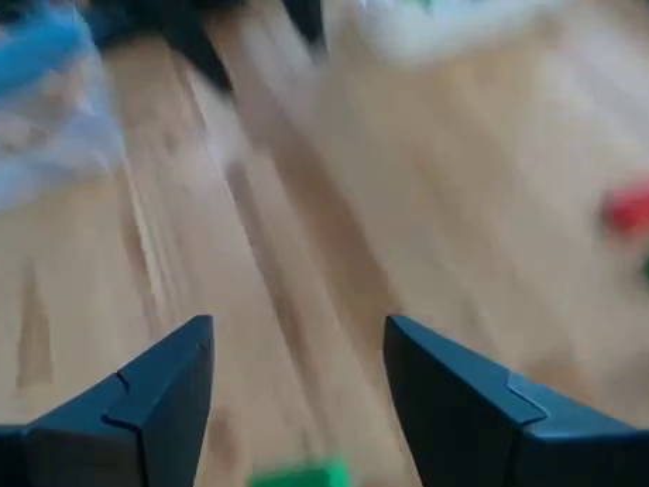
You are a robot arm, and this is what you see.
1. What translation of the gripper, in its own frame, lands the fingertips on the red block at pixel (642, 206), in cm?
right: 24.8, down: 2.2 and forward: 20.6
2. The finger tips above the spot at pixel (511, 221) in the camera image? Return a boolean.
false
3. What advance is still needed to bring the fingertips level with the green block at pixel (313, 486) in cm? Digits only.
11.1
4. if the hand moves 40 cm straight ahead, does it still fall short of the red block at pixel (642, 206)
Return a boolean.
false
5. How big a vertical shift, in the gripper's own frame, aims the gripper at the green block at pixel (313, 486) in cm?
down: 17.0
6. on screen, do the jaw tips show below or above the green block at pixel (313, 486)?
above
